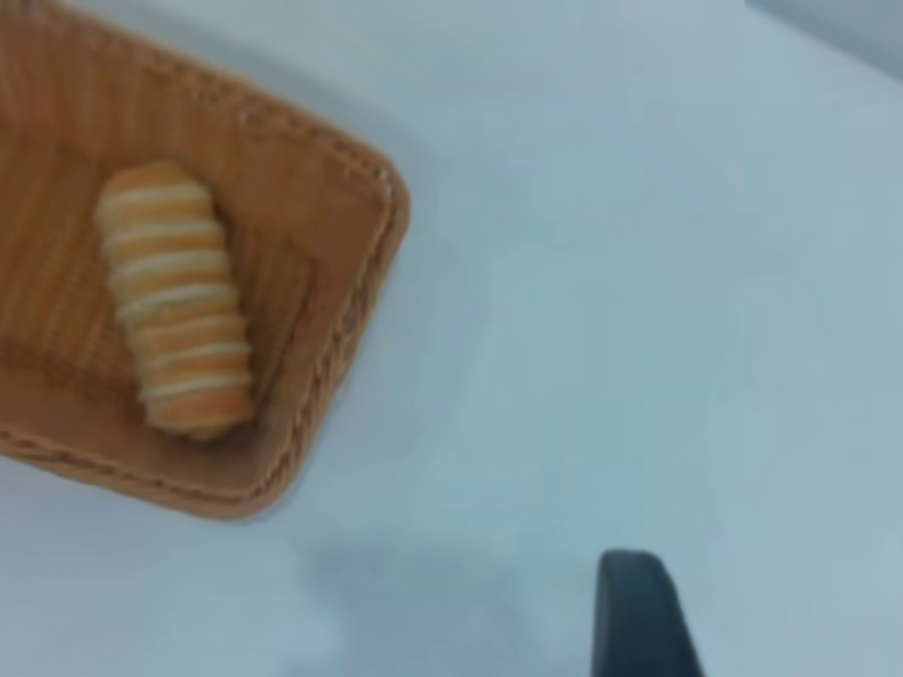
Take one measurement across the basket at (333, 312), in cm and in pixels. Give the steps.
True size ~ 21.4 cm
Edge pixels: (34, 465), (195, 62)
Size in pixels = sqrt((195 - 34)**2 + (465 - 62)**2) = 434 px
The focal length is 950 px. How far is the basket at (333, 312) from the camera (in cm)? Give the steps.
Distance from the camera = focal length * true size / size in pixels = 950 * 21.4 / 434 = 46.8 cm
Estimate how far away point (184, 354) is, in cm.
49.0
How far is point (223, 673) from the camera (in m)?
0.519
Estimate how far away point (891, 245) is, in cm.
62.8
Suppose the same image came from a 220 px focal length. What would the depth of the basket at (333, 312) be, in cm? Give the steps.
Distance from the camera = focal length * true size / size in pixels = 220 * 21.4 / 434 = 10.8 cm
